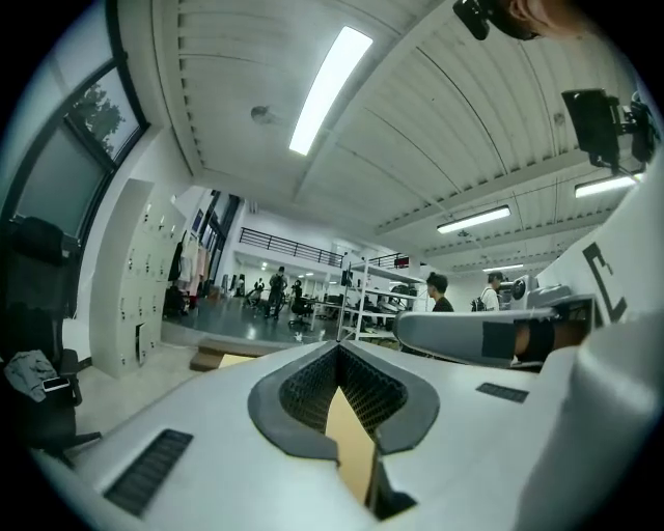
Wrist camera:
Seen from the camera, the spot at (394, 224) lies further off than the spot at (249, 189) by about 0.63 metres.
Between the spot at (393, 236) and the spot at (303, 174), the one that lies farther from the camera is the spot at (393, 236).
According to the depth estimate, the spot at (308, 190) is 2.45 metres from the camera.
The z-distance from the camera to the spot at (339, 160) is 1.76 metres.
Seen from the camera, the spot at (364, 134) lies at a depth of 1.35 metres.
